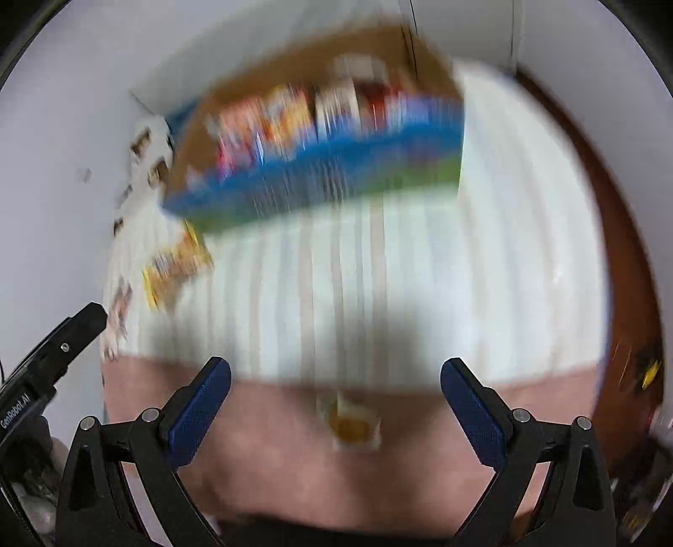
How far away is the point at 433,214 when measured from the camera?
244 mm

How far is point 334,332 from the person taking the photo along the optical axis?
0.868ft

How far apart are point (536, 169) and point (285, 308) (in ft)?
1.082

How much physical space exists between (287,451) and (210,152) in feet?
1.409

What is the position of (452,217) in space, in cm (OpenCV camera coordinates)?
(11.8, -6.7, 23.6)

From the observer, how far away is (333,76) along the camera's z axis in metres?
0.316

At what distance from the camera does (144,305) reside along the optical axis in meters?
0.372

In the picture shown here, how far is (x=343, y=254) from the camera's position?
10.69 inches

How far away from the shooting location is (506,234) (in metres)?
0.213

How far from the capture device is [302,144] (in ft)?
0.612

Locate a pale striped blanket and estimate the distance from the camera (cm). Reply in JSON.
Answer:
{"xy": [379, 274], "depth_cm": 25.4}

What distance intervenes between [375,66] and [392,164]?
7.26 inches

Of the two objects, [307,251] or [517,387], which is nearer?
[517,387]

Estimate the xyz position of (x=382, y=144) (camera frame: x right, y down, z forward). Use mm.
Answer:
(38, -112, 185)

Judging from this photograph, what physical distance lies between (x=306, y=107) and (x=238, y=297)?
0.277 m

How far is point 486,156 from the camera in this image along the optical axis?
0.232 m

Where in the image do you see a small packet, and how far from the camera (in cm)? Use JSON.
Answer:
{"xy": [352, 423], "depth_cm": 24.1}

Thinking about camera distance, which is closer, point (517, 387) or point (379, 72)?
point (517, 387)
